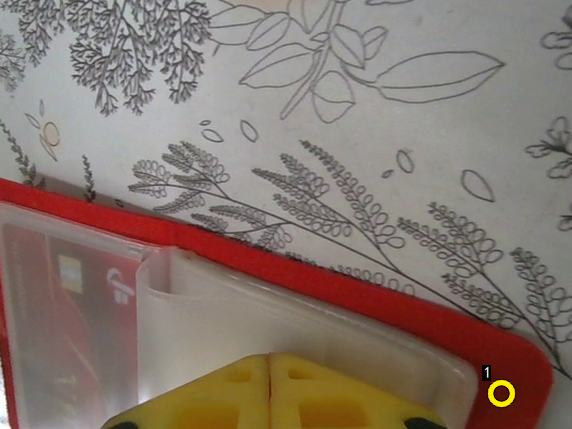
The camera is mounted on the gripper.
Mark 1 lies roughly 1.8 inches from the fingertips.
